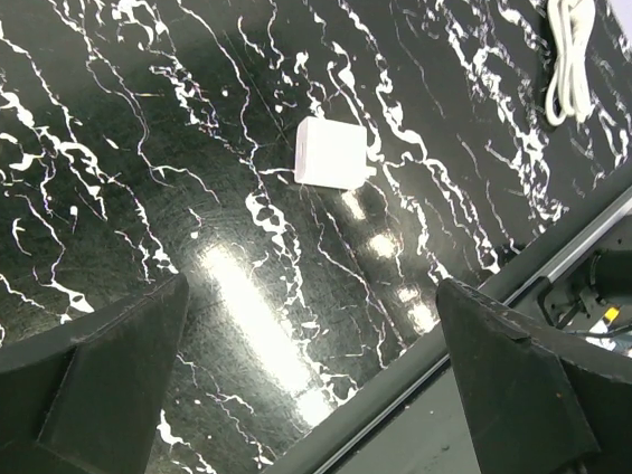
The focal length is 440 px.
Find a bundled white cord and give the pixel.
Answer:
[568, 54]

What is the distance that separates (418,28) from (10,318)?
45.5 cm

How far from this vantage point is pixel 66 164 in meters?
0.327

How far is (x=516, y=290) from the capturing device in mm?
482

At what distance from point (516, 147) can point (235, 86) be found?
0.321m

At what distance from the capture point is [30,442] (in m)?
0.068

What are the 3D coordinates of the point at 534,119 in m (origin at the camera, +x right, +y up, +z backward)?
(0.257, 0.139, -0.507)

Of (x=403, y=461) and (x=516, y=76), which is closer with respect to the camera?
(x=403, y=461)

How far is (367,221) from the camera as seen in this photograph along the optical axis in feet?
1.364

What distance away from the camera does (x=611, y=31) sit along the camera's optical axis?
573mm

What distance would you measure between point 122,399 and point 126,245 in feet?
0.855

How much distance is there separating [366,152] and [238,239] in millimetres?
151

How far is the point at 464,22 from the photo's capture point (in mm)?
481

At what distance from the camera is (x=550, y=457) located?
7.9 cm

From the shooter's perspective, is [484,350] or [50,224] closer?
[484,350]

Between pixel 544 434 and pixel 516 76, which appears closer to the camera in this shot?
pixel 544 434

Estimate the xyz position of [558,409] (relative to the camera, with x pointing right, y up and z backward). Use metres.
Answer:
(0.043, -0.030, -0.076)

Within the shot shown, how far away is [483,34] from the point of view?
1.608ft
